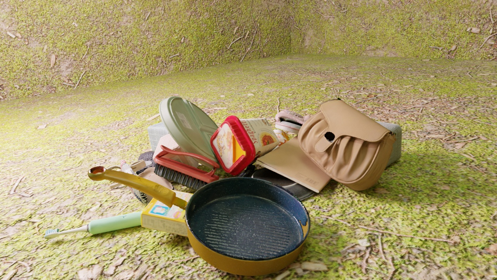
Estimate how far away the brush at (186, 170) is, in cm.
77.1
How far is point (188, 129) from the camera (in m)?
0.874
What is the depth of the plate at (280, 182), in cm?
77.5
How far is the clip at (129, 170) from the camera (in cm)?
85.4
